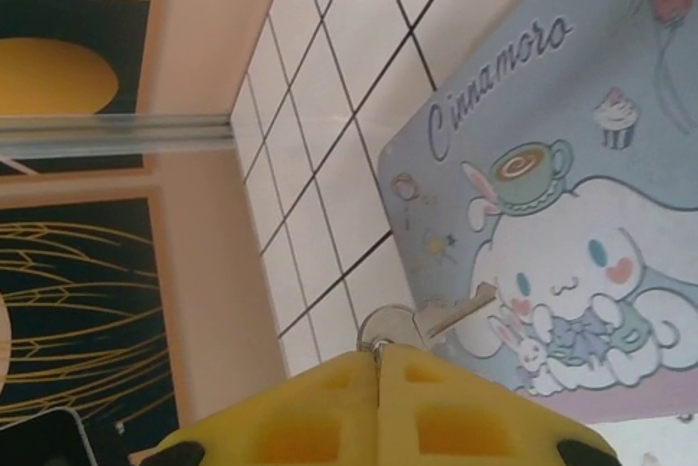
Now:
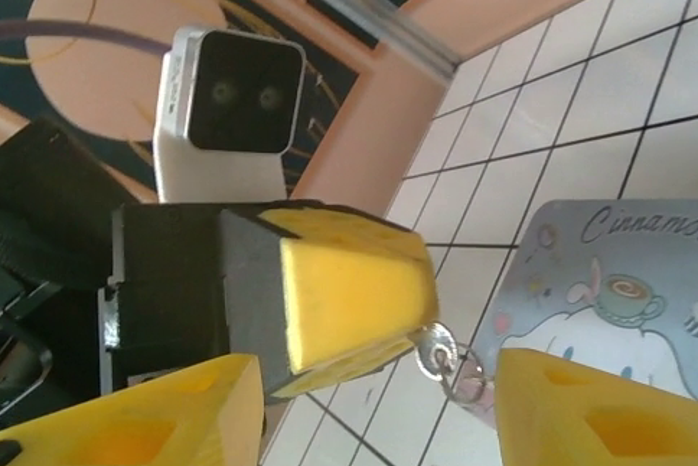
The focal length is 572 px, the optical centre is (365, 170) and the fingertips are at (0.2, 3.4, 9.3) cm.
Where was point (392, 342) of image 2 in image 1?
out of view
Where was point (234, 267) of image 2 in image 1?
out of view
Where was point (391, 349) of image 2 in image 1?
out of view
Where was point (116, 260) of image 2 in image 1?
out of view
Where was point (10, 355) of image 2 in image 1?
out of view
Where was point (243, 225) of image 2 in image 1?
out of view
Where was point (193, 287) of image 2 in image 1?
out of view
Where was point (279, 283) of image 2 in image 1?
out of view
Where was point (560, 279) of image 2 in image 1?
[451, 215]
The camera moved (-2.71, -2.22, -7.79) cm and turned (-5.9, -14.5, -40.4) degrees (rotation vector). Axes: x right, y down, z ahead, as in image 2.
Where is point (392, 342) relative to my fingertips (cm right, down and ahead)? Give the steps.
In image 1: out of view, so can't triangulate
Estimated depth ~ 14.6 cm
Right of the camera = (x - centre x) * depth / focal length = (392 - 365) * 14.6 / 572 = 0.7 cm
Down from the camera = (y - centre y) * depth / focal length = (342 - 170) * 14.6 / 572 = 4.4 cm
From the fingertips = (right, down, depth) - fingertips = (0.7, 4.4, 14.6) - (0.2, 3.4, 9.3) = (0.5, 1.0, 5.3) cm
If I closed now, would that point be between the fingertips? no
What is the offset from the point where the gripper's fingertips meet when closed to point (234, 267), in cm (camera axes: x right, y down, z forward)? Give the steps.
In image 1: out of view, so can't triangulate
Estimated depth ~ 16.8 cm
Right of the camera = (x - centre x) * depth / focal length = (234 - 365) * 16.8 / 572 = -3.8 cm
Down from the camera = (y - centre y) * depth / focal length = (267 - 170) * 16.8 / 572 = 2.8 cm
From the fingertips = (right, down, depth) - fingertips = (-3.8, 2.8, 16.8) - (0.2, 3.4, 9.3) = (-4.0, -0.6, 7.5) cm
If I closed now, would that point be between the fingertips? no
